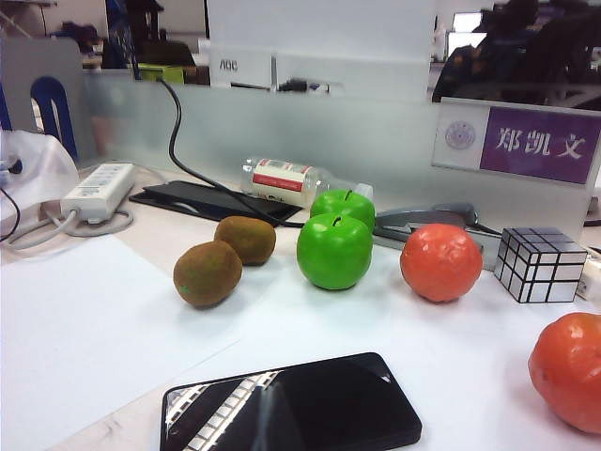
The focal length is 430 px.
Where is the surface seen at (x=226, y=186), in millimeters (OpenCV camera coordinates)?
(-140, -67, 755)

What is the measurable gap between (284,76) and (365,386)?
666mm

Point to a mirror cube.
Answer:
[540, 264]

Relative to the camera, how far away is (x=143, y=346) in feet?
1.212

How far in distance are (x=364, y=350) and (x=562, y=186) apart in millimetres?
340

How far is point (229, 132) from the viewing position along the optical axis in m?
0.732

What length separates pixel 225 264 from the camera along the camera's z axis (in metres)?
0.414

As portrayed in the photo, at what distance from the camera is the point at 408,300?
0.434m

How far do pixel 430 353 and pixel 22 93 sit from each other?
788 millimetres

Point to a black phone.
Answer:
[292,409]

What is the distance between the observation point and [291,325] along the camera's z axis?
0.394m

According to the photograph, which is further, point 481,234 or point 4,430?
point 481,234

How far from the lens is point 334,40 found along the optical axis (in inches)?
29.49

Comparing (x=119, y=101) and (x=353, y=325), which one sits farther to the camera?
(x=119, y=101)

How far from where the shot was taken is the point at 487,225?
582 mm

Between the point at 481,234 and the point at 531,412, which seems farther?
the point at 481,234

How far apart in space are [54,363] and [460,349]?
0.337m

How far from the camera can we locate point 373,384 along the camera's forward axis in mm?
315

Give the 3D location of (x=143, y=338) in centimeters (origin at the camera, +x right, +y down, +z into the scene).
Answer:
(-14.4, 10.1, 37.9)
